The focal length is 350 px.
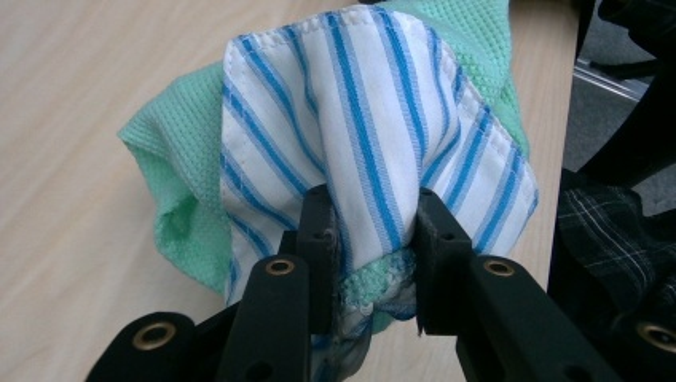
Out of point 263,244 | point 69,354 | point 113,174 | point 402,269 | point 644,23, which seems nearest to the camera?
point 402,269

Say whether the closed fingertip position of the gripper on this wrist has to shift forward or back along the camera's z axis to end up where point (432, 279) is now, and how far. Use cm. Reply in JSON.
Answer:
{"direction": "back", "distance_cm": 3.8}

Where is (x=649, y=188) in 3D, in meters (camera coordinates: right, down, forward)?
(0.990, -0.008, 1.092)

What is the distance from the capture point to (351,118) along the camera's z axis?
3.42 inches

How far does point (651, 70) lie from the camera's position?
115.8 centimetres

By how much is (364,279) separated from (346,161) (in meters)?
0.030

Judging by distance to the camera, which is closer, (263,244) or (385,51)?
(385,51)

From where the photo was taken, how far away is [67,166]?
194 millimetres

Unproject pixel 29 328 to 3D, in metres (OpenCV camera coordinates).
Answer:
(-0.147, 0.066, 0.164)

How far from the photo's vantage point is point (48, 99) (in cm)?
20.7

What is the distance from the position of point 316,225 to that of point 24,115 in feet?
0.729

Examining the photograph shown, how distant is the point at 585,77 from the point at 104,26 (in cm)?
147.8

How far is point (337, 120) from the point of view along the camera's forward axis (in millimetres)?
88

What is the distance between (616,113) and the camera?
47.35 inches

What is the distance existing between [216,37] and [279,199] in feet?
0.607

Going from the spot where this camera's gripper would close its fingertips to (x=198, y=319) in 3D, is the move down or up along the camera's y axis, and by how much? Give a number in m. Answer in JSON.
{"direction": "down", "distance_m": 0.058}

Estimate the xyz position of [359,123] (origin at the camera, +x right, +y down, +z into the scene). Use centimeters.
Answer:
(0.5, -1.7, 8.7)

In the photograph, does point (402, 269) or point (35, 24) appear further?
point (35, 24)

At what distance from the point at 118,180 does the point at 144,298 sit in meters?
0.069

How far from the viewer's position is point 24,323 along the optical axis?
6.46 inches

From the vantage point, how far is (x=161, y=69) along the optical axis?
22.6cm

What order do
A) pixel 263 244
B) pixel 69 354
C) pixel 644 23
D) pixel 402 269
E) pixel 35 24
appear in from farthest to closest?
1. pixel 644 23
2. pixel 35 24
3. pixel 69 354
4. pixel 263 244
5. pixel 402 269

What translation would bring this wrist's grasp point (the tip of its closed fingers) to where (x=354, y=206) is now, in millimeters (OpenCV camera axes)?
(-5, -4, -26)

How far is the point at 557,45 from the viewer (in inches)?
11.19

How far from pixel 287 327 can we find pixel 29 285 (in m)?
0.187

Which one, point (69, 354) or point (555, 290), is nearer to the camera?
point (69, 354)

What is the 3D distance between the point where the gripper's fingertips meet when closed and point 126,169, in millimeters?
157
